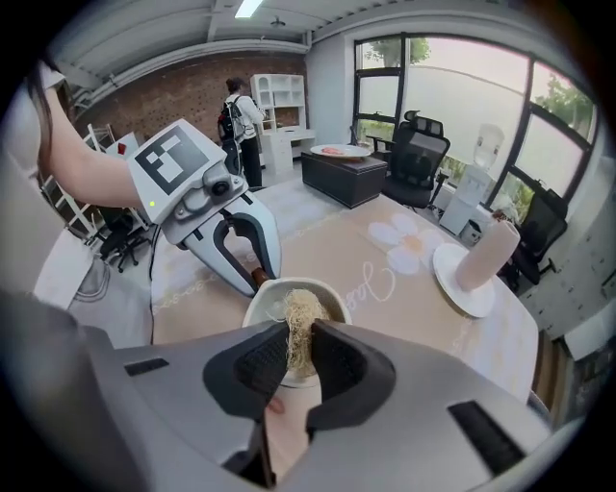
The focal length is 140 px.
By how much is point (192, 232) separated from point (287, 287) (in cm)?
11.3

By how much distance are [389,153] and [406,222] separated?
4.405ft

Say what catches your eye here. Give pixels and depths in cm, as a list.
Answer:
- fibre scrubber (301,316): 10.2 cm

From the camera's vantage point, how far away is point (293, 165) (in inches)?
105.51

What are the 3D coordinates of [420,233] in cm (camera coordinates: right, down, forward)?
(25.0, -3.2, 26.4)

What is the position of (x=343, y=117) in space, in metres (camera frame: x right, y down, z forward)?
(0.685, -2.296, 1.980)

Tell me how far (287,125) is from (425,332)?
3.461 m

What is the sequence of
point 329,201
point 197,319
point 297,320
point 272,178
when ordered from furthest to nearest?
point 272,178, point 329,201, point 197,319, point 297,320

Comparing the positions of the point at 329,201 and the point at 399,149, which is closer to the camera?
the point at 329,201

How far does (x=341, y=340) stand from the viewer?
0.075 meters

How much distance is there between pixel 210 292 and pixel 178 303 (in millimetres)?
64

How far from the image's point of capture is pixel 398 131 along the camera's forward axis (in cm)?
120.1

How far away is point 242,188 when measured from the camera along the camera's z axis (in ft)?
0.481

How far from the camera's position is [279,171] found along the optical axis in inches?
103.43

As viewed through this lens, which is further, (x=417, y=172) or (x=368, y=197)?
(x=417, y=172)

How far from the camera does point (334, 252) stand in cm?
24.5

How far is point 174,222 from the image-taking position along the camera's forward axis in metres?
0.118

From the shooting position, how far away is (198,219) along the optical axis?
0.127m
